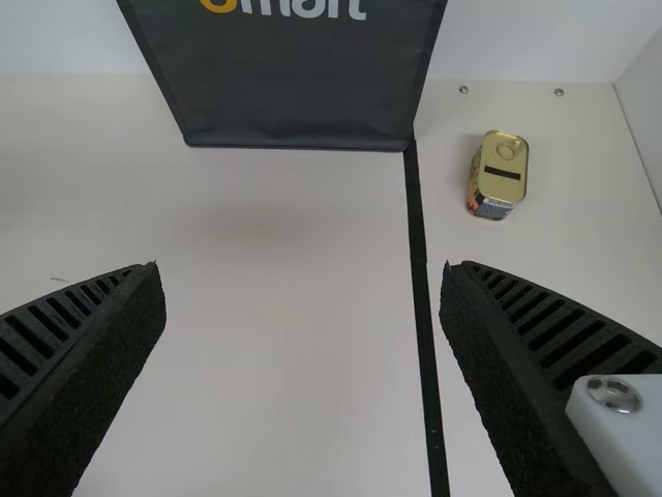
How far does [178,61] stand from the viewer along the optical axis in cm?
41.8

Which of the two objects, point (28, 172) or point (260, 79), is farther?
point (28, 172)

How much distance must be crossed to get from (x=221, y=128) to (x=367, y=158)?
0.190 m

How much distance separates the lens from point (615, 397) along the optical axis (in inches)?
2.37

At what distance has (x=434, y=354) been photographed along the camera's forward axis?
42.9cm

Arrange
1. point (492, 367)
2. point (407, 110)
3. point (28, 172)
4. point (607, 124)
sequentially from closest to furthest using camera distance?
1. point (492, 367)
2. point (407, 110)
3. point (28, 172)
4. point (607, 124)

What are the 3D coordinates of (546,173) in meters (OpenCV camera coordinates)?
(0.283, -0.098, 0.532)

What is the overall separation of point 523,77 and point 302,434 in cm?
57.3

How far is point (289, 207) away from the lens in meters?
0.501

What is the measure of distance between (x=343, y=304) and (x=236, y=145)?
25.4 centimetres

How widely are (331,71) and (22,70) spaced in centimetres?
48.1

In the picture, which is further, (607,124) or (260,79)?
(607,124)

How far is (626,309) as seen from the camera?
1.497ft

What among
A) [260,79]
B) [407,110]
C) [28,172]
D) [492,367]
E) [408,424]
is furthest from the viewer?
[28,172]

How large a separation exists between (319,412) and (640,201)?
481 mm

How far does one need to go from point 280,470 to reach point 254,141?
38.1cm

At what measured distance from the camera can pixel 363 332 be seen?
438 mm

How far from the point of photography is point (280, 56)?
413 millimetres

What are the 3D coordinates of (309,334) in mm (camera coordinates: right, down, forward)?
(-24, 93, 436)

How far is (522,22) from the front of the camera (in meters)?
0.518

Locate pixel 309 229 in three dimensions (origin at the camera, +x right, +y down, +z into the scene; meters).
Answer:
(-0.026, -0.022, 0.489)

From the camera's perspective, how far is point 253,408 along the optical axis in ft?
1.324

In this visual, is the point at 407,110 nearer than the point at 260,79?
No
